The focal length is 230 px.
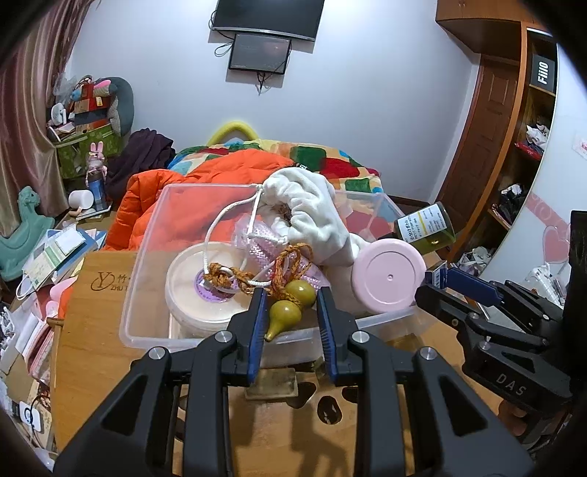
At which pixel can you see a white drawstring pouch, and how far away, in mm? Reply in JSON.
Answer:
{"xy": [311, 216], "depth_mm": 142}

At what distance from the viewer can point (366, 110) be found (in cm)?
158.1

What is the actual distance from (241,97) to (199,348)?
5.646 ft

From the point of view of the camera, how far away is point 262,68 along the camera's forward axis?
3.993 ft

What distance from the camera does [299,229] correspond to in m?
0.136

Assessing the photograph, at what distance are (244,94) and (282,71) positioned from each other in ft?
1.055

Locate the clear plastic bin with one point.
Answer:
(146, 293)

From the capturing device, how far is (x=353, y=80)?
4.612 feet

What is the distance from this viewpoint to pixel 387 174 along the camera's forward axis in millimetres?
2025

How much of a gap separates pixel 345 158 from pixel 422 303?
0.871 meters

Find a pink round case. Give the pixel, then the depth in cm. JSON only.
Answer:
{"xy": [389, 279], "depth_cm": 15.5}

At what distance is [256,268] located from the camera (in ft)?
0.457

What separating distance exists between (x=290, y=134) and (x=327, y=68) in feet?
2.044

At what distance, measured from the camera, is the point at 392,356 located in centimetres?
6.9

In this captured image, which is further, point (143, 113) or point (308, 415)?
point (143, 113)

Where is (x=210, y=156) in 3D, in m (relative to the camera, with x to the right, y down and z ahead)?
(-0.314, -0.301, 0.768)

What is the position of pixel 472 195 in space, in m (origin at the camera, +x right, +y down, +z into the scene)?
(1.697, -0.398, 1.612)

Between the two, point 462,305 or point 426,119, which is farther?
point 426,119

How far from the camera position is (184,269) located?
134mm

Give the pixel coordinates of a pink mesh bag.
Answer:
[260,242]

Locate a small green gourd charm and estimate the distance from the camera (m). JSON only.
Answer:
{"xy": [290, 308], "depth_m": 0.110}

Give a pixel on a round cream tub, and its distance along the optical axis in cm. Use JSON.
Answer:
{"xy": [197, 289], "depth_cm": 12.8}

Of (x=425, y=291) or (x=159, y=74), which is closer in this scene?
(x=425, y=291)
